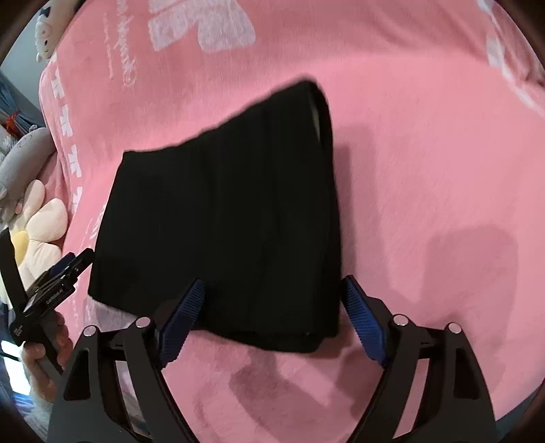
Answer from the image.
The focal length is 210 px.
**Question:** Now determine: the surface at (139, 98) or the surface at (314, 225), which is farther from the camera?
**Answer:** The surface at (139, 98)

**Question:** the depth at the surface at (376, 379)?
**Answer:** 81 millimeters

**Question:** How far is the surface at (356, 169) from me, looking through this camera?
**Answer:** 149 millimeters

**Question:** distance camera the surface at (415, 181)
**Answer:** 125 millimeters

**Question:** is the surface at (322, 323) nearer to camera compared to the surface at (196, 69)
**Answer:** Yes

